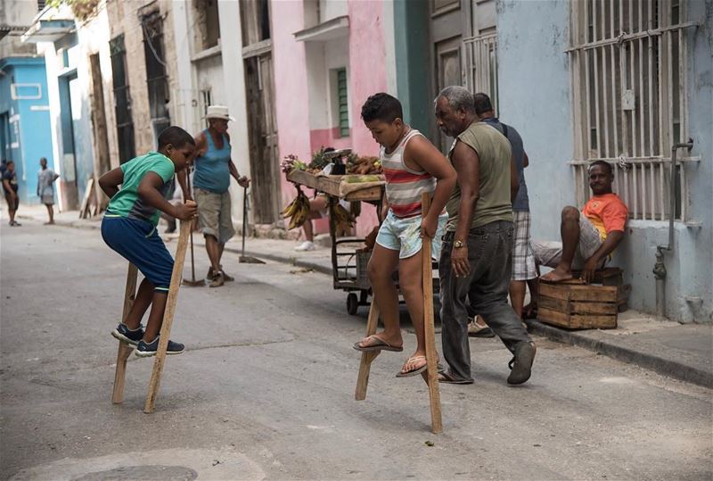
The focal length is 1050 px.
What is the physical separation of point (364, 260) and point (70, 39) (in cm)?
2543

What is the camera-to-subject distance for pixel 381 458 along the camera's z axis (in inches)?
207

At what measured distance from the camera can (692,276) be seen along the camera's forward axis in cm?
838

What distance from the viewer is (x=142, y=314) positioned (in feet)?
22.4

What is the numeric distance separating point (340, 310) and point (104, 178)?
4.01 metres

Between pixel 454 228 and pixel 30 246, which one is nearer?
pixel 454 228

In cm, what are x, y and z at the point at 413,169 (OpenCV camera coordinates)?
(33, -41, 612)

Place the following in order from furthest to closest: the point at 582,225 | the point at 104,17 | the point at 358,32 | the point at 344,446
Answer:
1. the point at 104,17
2. the point at 358,32
3. the point at 582,225
4. the point at 344,446

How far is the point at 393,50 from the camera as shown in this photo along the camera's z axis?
14234 millimetres

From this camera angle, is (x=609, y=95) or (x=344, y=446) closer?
(x=344, y=446)

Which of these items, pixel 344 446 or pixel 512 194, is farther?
pixel 512 194

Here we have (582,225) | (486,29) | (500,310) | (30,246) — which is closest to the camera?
(500,310)

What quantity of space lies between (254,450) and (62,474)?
0.95 m

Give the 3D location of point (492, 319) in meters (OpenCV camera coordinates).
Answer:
(0.89, 0.52, 6.91)

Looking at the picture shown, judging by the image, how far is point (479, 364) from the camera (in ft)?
24.9

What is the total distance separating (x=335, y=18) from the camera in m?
15.5

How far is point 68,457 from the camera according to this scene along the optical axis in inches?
216

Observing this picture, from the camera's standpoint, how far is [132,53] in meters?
26.2

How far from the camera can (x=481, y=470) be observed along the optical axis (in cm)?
502

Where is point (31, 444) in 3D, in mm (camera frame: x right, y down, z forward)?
(-1779, 1118, 5773)

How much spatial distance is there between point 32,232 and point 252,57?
873 cm

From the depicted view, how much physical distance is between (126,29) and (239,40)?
25.8ft

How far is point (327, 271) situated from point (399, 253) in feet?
23.4
